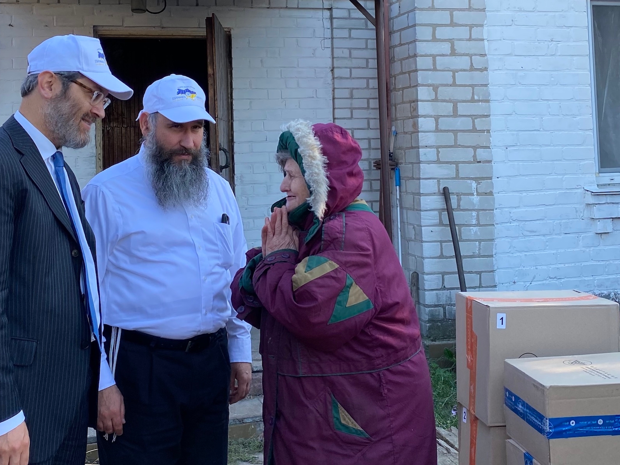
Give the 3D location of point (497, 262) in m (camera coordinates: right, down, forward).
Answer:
(1.55, 0.25, 5.52)

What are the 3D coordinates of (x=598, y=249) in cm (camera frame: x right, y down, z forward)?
(248, 15, 575)

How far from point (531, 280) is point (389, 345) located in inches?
151

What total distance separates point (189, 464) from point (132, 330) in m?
0.57

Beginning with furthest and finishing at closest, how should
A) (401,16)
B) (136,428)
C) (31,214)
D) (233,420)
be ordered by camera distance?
(401,16), (233,420), (136,428), (31,214)

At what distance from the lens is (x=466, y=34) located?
541cm

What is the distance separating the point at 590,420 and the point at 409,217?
3.80 m

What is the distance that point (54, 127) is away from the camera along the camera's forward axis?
1.93m

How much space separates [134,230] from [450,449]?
2.45 m

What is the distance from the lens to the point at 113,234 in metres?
2.37

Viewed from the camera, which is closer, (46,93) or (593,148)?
(46,93)

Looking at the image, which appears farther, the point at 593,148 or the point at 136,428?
the point at 593,148

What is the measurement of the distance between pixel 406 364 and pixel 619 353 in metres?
0.69

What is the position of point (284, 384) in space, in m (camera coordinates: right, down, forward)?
(-0.08, 0.50, 2.16)

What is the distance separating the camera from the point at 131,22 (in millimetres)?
5495

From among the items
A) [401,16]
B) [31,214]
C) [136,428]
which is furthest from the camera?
[401,16]

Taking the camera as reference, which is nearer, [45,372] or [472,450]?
[45,372]

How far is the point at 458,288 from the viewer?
5.44m

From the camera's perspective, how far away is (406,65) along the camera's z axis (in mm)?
5492

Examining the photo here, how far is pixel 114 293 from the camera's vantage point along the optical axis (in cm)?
236

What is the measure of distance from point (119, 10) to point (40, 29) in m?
0.65

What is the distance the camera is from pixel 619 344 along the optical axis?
7.48 feet

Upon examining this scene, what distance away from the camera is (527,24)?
5.54 m
